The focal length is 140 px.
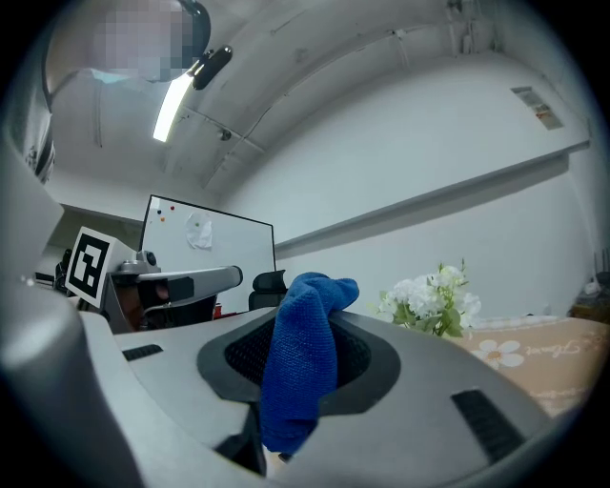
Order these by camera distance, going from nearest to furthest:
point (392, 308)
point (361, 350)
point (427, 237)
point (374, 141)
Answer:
1. point (361, 350)
2. point (392, 308)
3. point (427, 237)
4. point (374, 141)

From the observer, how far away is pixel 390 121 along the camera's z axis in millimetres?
932

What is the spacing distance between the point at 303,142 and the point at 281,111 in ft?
1.940

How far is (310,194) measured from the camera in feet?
4.589

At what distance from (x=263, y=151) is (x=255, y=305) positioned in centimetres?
223.0

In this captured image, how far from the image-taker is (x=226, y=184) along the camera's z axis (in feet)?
9.233

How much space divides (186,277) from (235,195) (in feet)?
9.359

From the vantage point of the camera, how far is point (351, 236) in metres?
1.231

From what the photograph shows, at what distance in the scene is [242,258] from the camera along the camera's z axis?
1.250 metres

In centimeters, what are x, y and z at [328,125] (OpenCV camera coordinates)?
(27.7, -131.2, 136.2)

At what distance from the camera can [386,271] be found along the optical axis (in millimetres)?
1004

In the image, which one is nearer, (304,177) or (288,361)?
(288,361)

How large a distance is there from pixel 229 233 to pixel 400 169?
149.1 cm

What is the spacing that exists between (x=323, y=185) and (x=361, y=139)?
56.0cm

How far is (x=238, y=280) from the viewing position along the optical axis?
14.9cm

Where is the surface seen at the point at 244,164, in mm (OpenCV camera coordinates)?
(-1095, -1412, 2360)

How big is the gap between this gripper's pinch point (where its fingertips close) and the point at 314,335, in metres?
0.041

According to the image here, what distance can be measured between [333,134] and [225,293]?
1828mm

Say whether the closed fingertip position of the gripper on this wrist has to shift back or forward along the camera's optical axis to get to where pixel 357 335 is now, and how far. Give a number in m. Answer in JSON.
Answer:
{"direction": "back", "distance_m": 0.042}

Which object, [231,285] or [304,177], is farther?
[304,177]

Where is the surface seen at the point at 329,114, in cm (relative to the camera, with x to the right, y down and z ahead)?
(30.2, -150.0, 137.3)

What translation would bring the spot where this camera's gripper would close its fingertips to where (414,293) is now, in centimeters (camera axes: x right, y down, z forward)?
(15.0, 1.5, 4.8)

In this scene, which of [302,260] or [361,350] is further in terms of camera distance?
[302,260]

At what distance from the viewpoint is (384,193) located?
0.949 metres

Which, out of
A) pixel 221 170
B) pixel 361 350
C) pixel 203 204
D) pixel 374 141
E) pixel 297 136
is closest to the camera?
pixel 361 350

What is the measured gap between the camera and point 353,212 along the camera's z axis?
1.094 metres

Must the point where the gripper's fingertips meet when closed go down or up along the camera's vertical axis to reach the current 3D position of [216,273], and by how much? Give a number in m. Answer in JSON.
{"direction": "up", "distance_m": 0.020}
